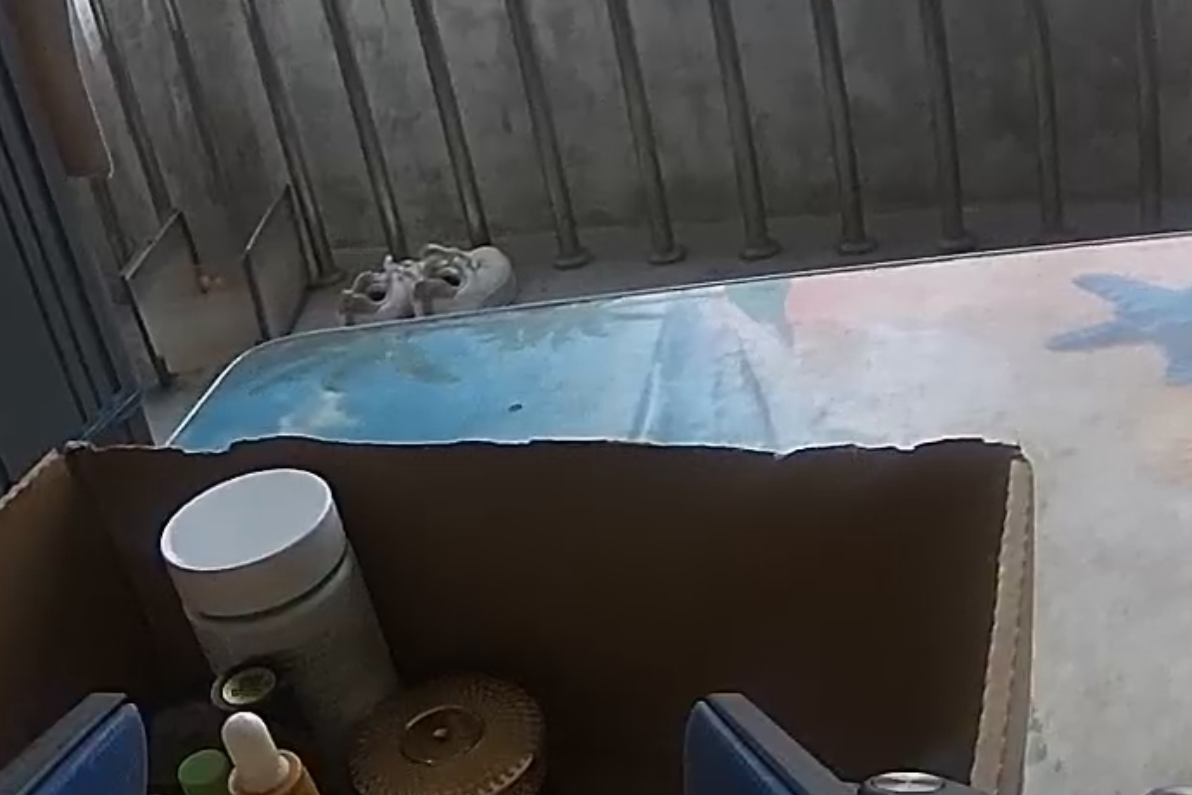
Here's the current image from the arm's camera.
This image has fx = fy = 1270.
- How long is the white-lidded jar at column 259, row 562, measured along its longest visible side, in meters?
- 0.082 m.
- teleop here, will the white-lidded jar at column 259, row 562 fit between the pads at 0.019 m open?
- No.
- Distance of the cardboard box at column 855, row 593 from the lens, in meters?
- 0.301 m.
